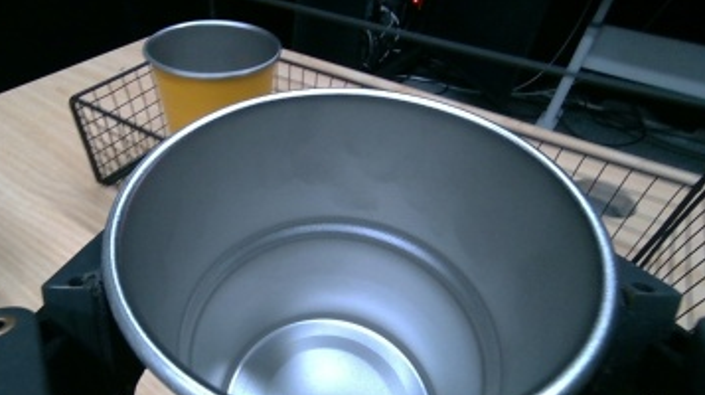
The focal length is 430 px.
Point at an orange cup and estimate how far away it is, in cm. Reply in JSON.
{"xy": [212, 62], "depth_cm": 31.2}
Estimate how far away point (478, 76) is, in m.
1.65
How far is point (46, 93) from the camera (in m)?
0.45
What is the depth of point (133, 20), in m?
1.00
